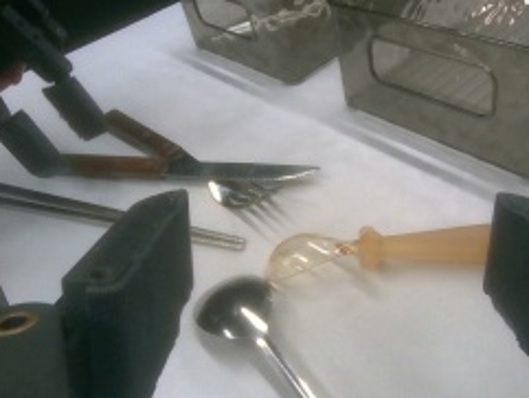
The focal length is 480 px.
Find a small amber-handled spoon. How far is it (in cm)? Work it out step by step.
Position in the image: (455, 245)
Endpoints: (375, 231), (379, 266)
Size in the image = √((379 - 375)² + (266 - 231)²) = 35 px
True size ≈ 1.7 cm
Depth = focal length · true size / size in the image = 480 · 1.7 / 35 = 23.3 cm
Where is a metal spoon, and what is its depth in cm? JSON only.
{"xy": [233, 311], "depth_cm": 21.9}
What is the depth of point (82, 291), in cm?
6.7
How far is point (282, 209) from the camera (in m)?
0.277
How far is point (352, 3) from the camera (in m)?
0.309
